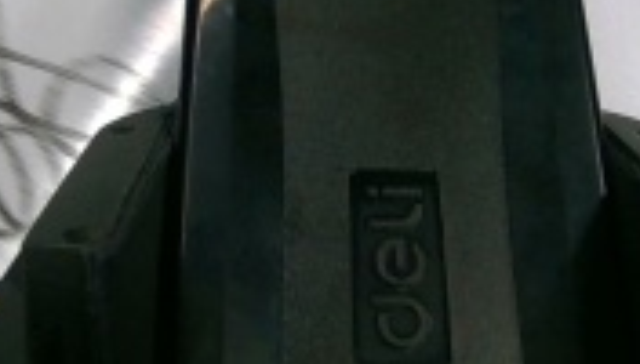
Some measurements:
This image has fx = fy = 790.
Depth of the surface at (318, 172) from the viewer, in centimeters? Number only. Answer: 8.0
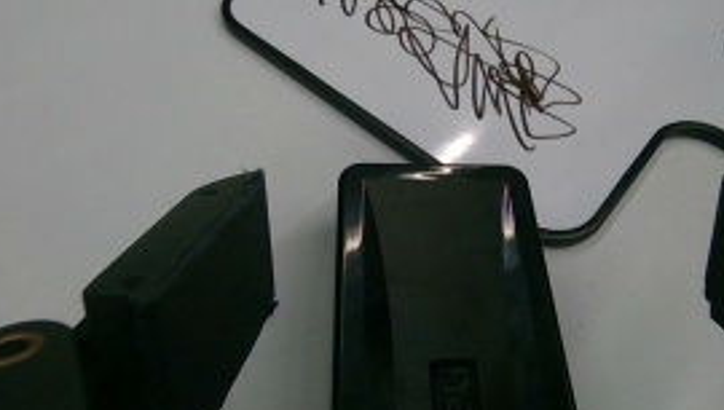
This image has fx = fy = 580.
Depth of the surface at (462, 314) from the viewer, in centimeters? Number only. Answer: 12.7
